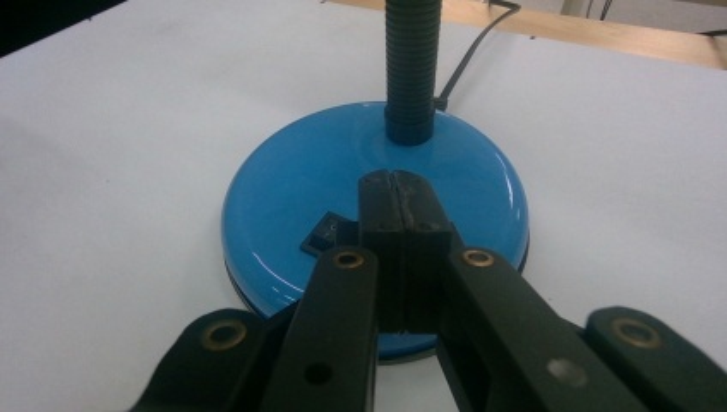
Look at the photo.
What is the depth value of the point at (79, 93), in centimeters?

28.1 centimeters

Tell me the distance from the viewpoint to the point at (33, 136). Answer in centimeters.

24.8 centimeters

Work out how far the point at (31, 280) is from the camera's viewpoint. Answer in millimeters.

173 millimeters

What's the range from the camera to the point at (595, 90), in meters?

0.241 meters

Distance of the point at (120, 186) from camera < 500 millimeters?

yes

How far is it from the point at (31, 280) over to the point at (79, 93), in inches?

6.8 inches

